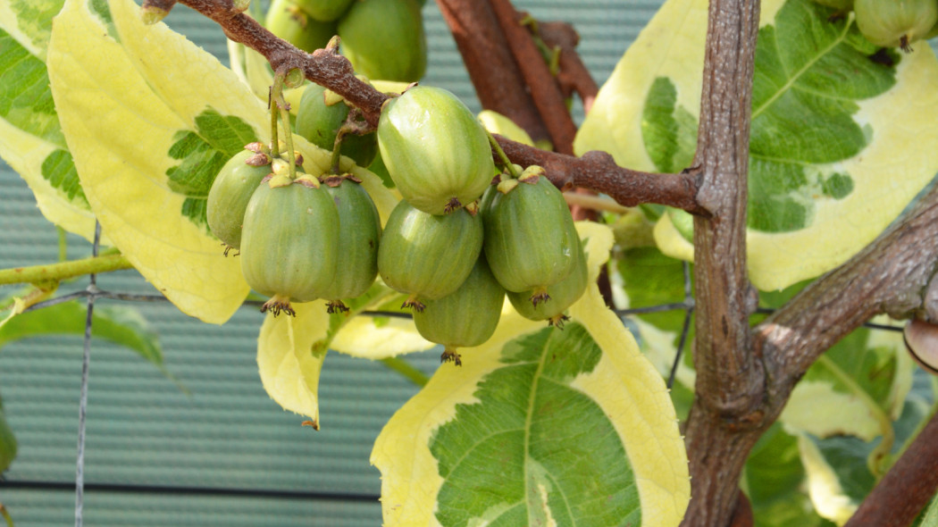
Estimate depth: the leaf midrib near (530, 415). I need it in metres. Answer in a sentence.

From the viewpoint of this photo, the leaf midrib near (530, 415) is 0.296 metres away.

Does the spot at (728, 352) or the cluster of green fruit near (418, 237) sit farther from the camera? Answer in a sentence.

Of the spot at (728, 352) and the cluster of green fruit near (418, 237), the one sitting further away is the spot at (728, 352).

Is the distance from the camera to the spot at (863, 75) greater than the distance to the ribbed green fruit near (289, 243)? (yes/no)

Yes.

